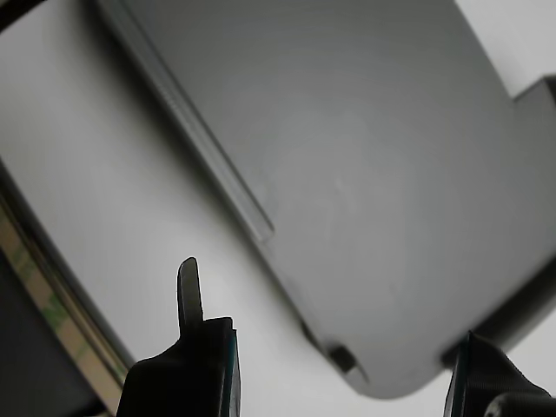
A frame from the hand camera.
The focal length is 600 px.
**What's the camera depth reading for the surface at (45,16)? Give it in centimetres. No need to be exact.**
Roughly 25 cm.

**Not the pixel distance, the real one: how far is the surface at (51,117) from the surface at (537,41)? Give it in centimetres. No need to be exact.**
Roughly 27 cm.

**Range to the surface at (440,342)? Give it in centimetres. No need to be exact.**
Roughly 27 cm.

**Tell me the distance from the viewpoint to the surface at (537,41). Give it in centimetres. No need to be exact.**
Roughly 31 cm.

